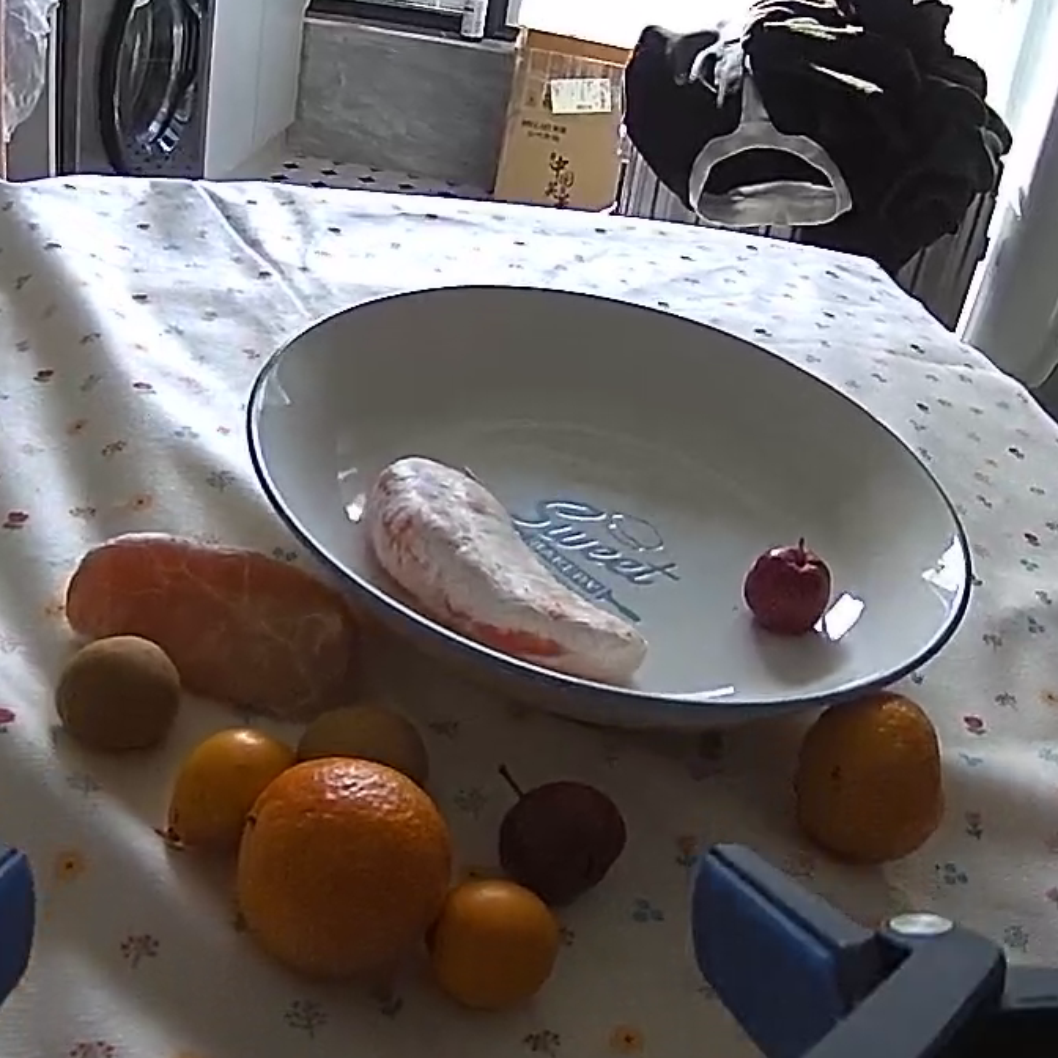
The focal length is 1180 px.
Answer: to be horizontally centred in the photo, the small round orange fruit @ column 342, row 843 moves right.
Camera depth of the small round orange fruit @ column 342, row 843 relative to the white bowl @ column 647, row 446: closer.
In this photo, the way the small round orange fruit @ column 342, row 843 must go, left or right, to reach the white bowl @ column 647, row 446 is right.
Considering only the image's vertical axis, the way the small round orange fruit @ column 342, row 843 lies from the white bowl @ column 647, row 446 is down.
